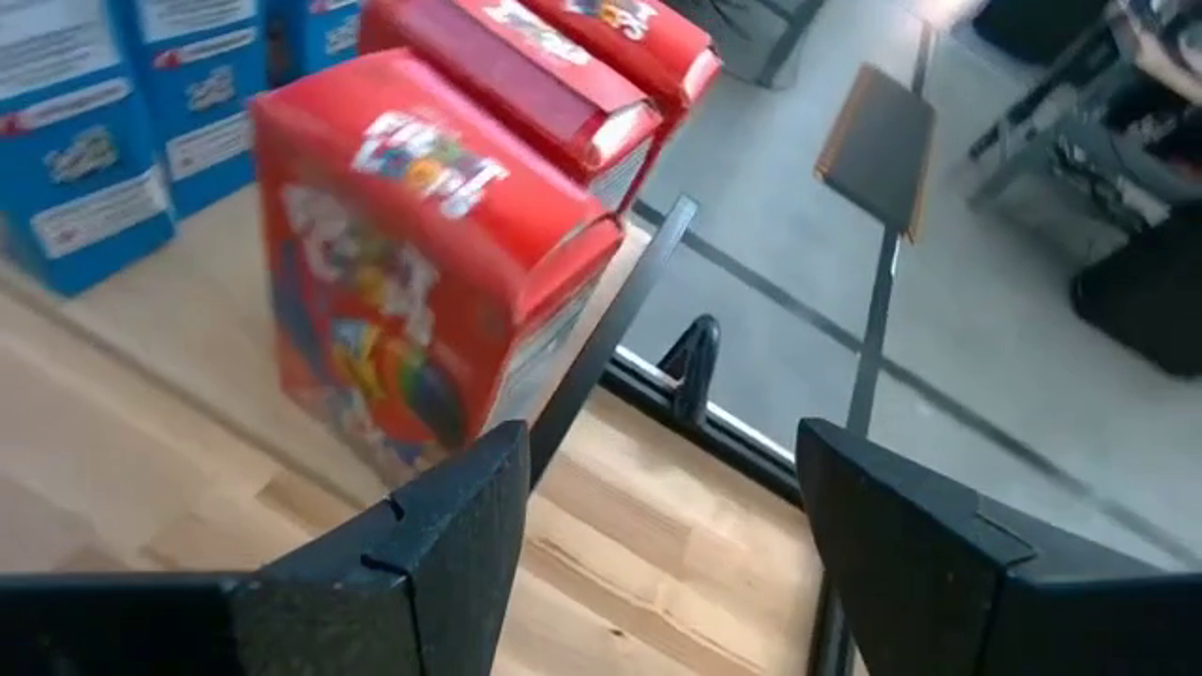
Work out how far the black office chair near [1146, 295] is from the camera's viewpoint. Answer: 98.6 inches.
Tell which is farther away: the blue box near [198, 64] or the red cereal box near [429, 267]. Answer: The blue box.
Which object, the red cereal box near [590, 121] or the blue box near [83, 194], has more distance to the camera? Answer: The blue box.
